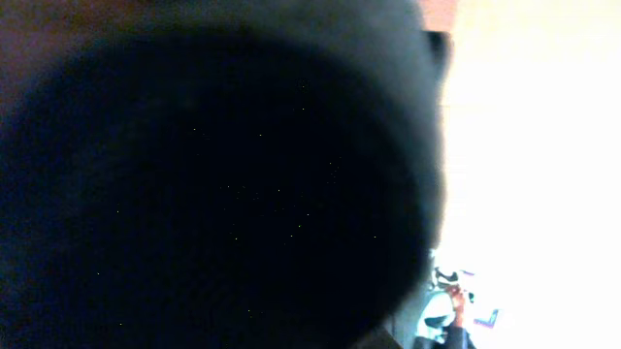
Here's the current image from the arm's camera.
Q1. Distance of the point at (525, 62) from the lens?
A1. Roughly 704 millimeters.

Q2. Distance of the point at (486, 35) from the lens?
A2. Roughly 707 millimeters.

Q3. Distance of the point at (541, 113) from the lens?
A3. Roughly 731 millimeters.

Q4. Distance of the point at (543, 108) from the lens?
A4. Roughly 724 millimeters.

